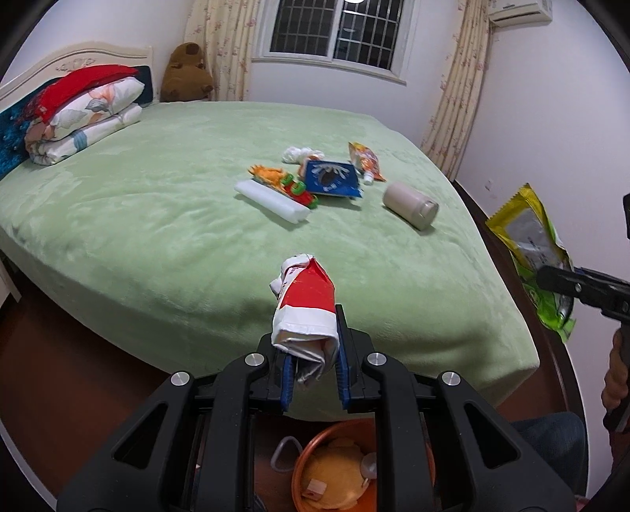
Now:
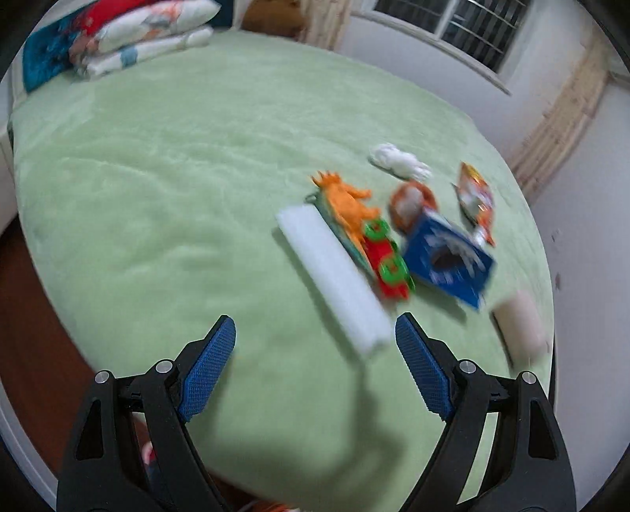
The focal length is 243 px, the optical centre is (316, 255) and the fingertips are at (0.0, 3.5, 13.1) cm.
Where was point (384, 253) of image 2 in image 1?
[292, 185]
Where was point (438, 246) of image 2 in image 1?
[318, 171]
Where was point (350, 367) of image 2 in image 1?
[290, 232]
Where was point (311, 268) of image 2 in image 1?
[257, 198]
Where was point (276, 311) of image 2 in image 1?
[244, 218]
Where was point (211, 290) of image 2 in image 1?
[210, 220]
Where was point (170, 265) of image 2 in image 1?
[183, 219]
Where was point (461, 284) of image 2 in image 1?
[341, 186]
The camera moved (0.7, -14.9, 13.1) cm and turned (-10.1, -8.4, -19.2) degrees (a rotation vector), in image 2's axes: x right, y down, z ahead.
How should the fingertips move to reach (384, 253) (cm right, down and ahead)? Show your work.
In image 1: (292, 185)
Lens distortion: small
Without the rotation = (292, 185) rotated by (10.1, 8.4, 19.2) degrees = (360, 138)
Disparity in y = 138 − 253 = -115 px
Pixels from centre = 138 − 255 = -117 px
Depth = (focal length × move down − pixels from centre × move ahead) ÷ disparity = (243 × (-14.9) − (-117) × 13.1) ÷ (-115) = (-3620.7 − (-1532.7)) ÷ (-115) = -2088 ÷ (-115) = 18.2 cm
Right of the camera = (x − centre x) × depth ÷ focal length = (384 − 316) × 18.2 ÷ 243 = 5.1 cm
Down from the camera = (y − centre y) × depth ÷ focal length = (253 − 255) × 18.2 ÷ 243 = -0.1 cm
From the fingertips = (right, down, depth) − fingertips = (5.1, -0.1, 18.2) − (0.0, 3.5, 13.1) = (5.1, -3.6, 5.1) cm
Between the fingers? no
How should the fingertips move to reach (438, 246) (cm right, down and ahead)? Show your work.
In image 1: (318, 171)
Lens distortion: small
Without the rotation = (318, 171) rotated by (10.1, 8.4, 19.2) degrees = (393, 130)
Disparity in y = 130 − 246 = -116 px
Pixels from centre = 130 − 255 = -125 px
Depth = (focal length × move down − pixels from centre × move ahead) ÷ disparity = (243 × (-14.9) − (-125) × 13.1) ÷ (-116) = (-3620.7 − (-1637.5)) ÷ (-116) = -1983.2 ÷ (-116) = 17.1 cm
Right of the camera ≈ 9.4 cm
Down from the camera ≈ -0.7 cm
From the fingertips = (right, down, depth) − fingertips = (9.4, -0.7, 17.1) − (0.0, 3.5, 13.1) = (9.4, -4.2, 4.0) cm
Between the fingers? no
